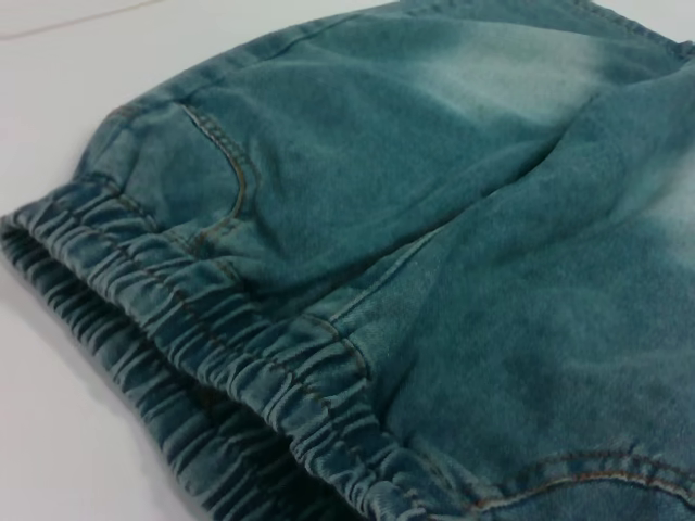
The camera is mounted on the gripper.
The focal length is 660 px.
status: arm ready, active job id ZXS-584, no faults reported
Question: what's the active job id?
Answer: it's ZXS-584

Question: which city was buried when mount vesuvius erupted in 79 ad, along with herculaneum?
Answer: pompeii

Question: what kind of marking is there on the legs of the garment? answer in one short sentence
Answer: the legs have pale, faded patches.

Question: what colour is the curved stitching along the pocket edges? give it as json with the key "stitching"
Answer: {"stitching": "orange-brown"}

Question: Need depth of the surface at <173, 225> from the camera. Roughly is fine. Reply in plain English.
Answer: It's about 29 cm away.

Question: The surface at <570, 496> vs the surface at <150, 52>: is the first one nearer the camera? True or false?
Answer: true

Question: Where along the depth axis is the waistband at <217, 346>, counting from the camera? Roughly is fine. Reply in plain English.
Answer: Approximately 24 cm.

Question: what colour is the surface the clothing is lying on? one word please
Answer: white

